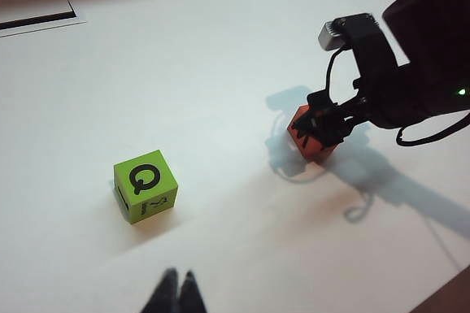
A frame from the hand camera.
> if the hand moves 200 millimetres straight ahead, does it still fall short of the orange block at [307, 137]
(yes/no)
yes
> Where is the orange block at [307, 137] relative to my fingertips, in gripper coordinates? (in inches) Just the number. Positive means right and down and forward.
[4.9, 6.0, 13.9]
